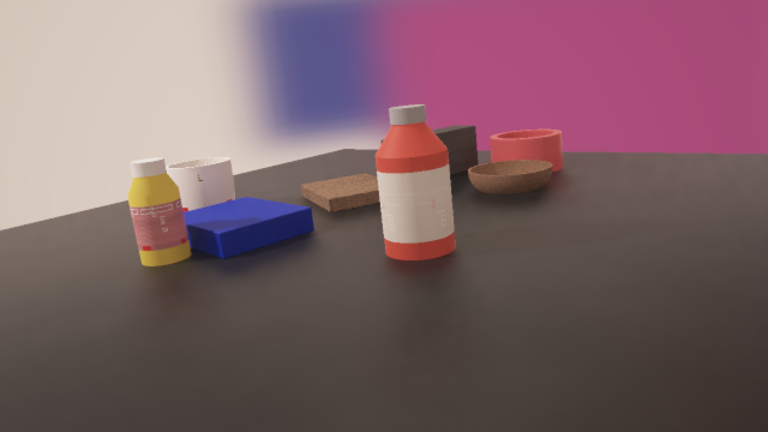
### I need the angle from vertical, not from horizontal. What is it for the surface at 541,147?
0 deg.

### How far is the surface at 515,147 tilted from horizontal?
90 deg.

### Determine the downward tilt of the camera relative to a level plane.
14 deg.

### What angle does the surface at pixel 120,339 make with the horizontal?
0 deg.

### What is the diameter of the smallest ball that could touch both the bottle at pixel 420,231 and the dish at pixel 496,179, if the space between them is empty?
7 inches.

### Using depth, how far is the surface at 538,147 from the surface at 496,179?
5 inches.

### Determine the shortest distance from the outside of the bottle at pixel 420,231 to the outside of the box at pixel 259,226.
4 inches.

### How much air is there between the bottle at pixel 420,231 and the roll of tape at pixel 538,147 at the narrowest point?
11 inches.

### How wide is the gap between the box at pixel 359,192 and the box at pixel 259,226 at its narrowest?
2 inches.

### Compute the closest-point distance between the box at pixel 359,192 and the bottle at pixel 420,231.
7 inches.

